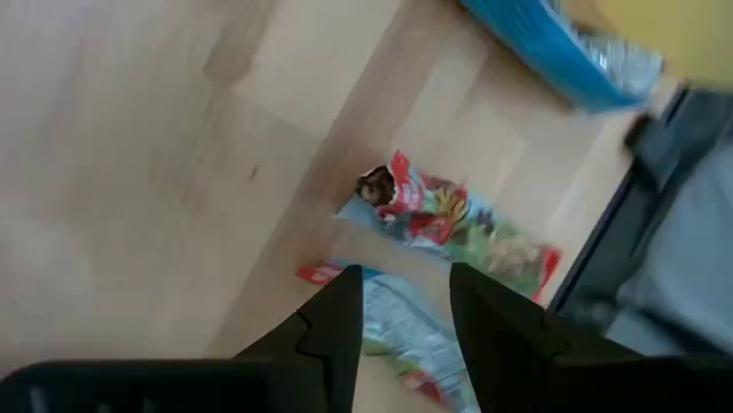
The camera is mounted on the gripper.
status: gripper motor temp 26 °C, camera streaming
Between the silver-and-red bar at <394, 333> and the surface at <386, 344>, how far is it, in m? Around 0.006 m
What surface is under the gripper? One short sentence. It's a light wooden surface.
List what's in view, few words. Crumpled snack wrappers, blue packet, yellow item, grey and black object, gripper fingers
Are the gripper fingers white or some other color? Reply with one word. Black
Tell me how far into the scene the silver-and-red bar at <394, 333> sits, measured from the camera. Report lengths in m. Around 0.162 m
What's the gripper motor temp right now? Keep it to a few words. 26 °C
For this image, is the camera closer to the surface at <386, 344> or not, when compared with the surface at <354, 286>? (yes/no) No
